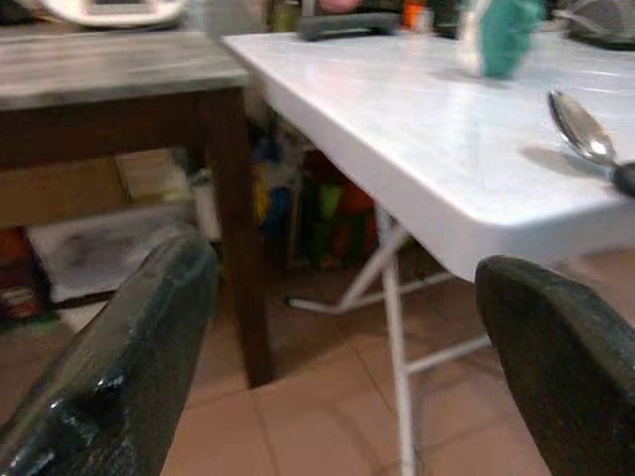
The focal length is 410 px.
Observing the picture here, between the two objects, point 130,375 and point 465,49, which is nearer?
point 130,375

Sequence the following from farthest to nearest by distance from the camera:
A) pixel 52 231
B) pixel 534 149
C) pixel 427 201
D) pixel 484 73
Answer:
pixel 52 231
pixel 484 73
pixel 534 149
pixel 427 201

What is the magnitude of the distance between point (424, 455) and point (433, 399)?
0.13 meters

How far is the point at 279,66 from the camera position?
0.56 metres

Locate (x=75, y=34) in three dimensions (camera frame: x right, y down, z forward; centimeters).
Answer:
(-48.2, -39.7, 78.9)

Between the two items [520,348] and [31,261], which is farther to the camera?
[31,261]

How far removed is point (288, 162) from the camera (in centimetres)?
94.7

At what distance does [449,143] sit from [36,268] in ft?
3.70

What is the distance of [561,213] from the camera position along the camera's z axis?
0.773 ft

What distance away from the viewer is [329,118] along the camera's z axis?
0.38 m

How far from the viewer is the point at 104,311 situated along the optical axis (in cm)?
6.7

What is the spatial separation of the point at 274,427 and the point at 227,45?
0.79 meters

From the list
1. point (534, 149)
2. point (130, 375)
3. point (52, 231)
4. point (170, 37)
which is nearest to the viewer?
point (130, 375)

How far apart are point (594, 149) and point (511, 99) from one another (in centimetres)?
17.4

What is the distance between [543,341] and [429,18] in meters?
0.91

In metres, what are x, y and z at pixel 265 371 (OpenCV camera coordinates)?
(-0.128, 0.310, 0.923)

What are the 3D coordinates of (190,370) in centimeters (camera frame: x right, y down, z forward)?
(-2.7, 2.8, 8.4)

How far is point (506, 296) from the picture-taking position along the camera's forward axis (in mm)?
88

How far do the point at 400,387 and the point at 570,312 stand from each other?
787 mm

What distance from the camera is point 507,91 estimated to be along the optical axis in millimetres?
447

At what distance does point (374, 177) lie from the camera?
32.2 centimetres

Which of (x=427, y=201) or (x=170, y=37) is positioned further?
(x=170, y=37)

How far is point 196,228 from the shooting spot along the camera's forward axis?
1.02 meters
